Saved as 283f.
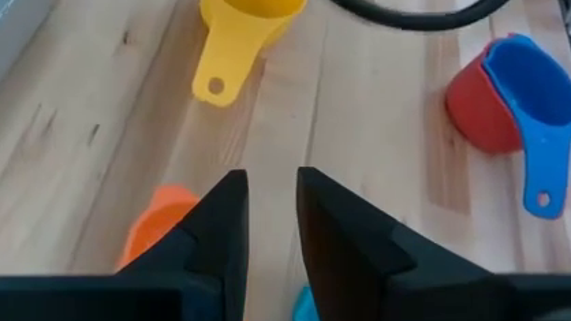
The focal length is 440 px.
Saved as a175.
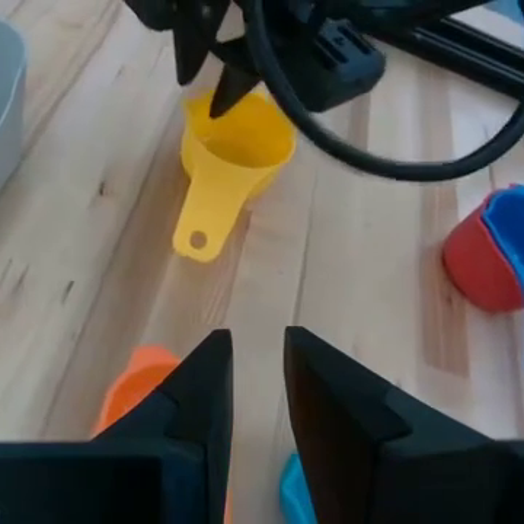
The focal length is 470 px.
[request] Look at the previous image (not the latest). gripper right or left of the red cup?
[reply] left
